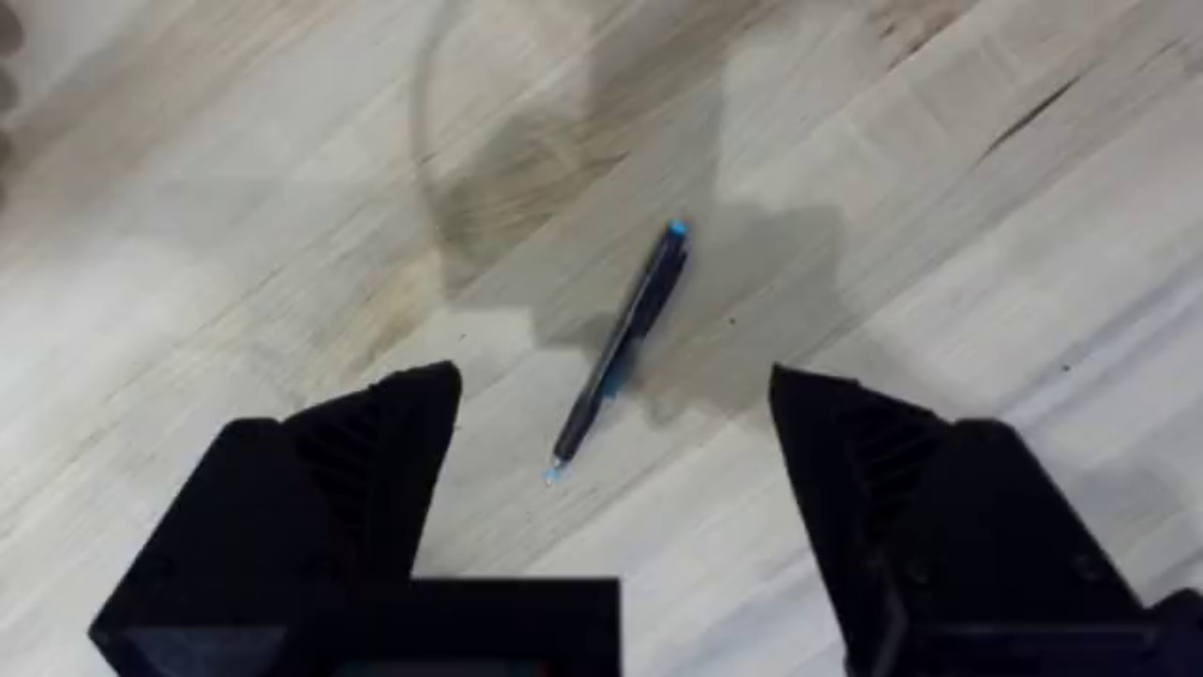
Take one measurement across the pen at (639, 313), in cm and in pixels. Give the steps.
Physical size ~ 13.9 cm
Opposite edges: (562, 469), (685, 223)
Apparent size = sqrt((685 - 562)**2 + (469 - 223)**2) = 275 px
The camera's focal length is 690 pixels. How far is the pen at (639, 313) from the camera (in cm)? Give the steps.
Distance = focal length * physical size / apparent size = 690 * 13.9 / 275 = 34.9 cm
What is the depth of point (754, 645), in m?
0.390
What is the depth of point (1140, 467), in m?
0.366
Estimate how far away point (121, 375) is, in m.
0.340
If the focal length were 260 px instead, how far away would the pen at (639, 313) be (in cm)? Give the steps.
Distance = focal length * physical size / apparent size = 260 * 13.9 / 275 = 13.1 cm
